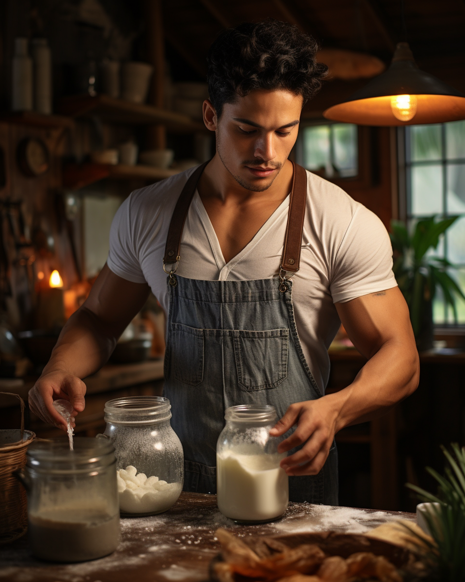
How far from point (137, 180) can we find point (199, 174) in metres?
2.67

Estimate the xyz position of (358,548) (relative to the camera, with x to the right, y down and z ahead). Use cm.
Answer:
(20, 40, 102)

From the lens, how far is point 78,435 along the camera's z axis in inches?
122

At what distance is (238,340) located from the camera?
1605 mm

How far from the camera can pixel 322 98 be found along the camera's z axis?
472 centimetres

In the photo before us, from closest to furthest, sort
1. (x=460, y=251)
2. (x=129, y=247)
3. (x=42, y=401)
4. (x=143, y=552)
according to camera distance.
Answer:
1. (x=143, y=552)
2. (x=42, y=401)
3. (x=129, y=247)
4. (x=460, y=251)

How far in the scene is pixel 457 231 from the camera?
14.7ft

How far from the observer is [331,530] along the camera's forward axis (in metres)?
1.13

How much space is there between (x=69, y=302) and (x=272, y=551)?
3.09m

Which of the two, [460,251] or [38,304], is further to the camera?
[460,251]

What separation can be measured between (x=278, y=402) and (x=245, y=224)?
0.46m

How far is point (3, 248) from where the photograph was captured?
3453mm

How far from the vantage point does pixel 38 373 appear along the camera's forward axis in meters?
3.20

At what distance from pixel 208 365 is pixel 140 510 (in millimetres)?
456

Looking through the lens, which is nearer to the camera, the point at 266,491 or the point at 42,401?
the point at 266,491

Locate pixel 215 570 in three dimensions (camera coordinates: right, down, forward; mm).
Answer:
(-24, 396, 923)

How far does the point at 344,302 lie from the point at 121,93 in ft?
9.66

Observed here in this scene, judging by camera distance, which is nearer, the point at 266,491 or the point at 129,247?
the point at 266,491

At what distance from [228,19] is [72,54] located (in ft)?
3.84

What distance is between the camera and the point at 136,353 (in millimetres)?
3617

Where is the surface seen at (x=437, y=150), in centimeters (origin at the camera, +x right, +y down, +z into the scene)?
(142, -97, 452)

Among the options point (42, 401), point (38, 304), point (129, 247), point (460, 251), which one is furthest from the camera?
point (460, 251)

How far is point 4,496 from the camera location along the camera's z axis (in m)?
1.18
